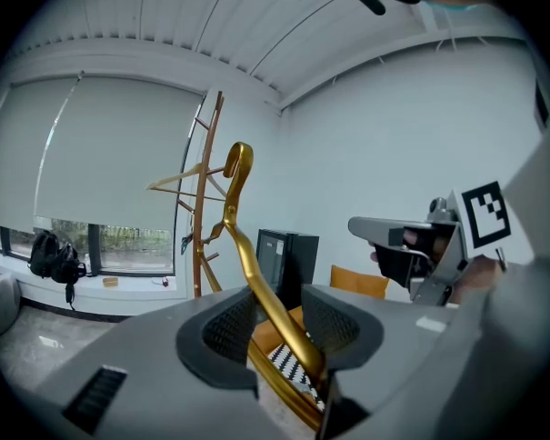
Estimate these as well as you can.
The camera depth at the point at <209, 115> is 44.7 in.
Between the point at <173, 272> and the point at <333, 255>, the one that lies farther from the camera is the point at <173, 272>.
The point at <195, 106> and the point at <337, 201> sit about 73.2 in from each other.
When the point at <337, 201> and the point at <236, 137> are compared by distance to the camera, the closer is the point at <337, 201>.
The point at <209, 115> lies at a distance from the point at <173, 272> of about 68.6 in.
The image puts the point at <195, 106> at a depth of 46.6 in.
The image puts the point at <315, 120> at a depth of 51.7 in.
